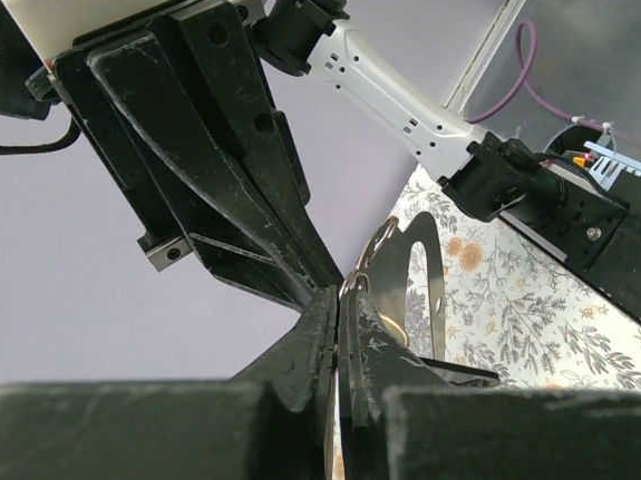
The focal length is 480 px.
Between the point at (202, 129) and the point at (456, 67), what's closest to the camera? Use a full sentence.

Comparing the point at (202, 129) and the point at (456, 67), the smaller distance from the camera belongs to the point at (202, 129).

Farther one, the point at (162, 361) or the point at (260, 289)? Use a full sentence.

For the point at (162, 361) versus the point at (260, 289), the deeper object is the point at (162, 361).

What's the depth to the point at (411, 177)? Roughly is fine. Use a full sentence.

The distance from the camera to the point at (411, 177) is 83 centimetres.

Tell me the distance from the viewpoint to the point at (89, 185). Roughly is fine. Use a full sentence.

The camera depth at the point at (89, 185) is 72 centimetres.

